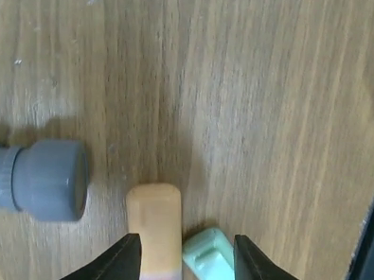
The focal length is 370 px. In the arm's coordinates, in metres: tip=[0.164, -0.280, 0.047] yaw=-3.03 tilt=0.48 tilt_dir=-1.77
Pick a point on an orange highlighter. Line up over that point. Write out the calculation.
Orange highlighter: pixel (154, 220)
Going straight down, the gripper lands at: (180, 218)
Offset right in the picture ≈ -0.012 m
Offset up in the picture ≈ 0.001 m
Picture right, in the arm's axes = (cos(yaw), sin(yaw)) = (cos(-3.03), sin(-3.03)) = (-0.994, -0.111)
Picture up, in the arm's axes = (-sin(yaw), cos(yaw)) = (0.111, -0.994)
Move = offset right × picture right + offset up × picture up = -0.012 × (-0.994, -0.111) + 0.001 × (0.111, -0.994) = (0.012, 0.000) m
Target = tip + move = (0.164, -0.280) + (0.012, 0.000) = (0.176, -0.280) m
Distance to move = √(0.012² + 0.000²) = 0.012 m
Lined up before moving (within 0.02 m)? 0.012 < 0.02, so yes
